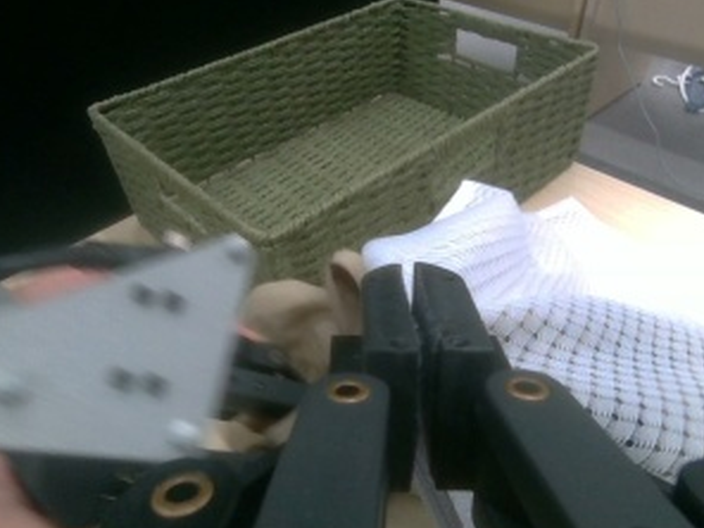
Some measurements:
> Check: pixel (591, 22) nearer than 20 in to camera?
No.
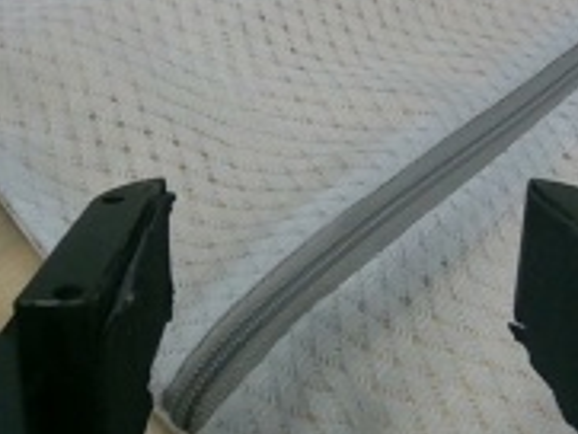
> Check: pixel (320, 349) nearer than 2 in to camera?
No.
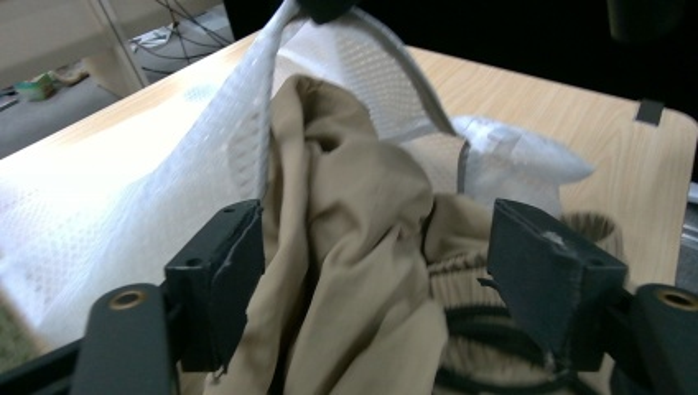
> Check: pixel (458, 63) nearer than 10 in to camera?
No.
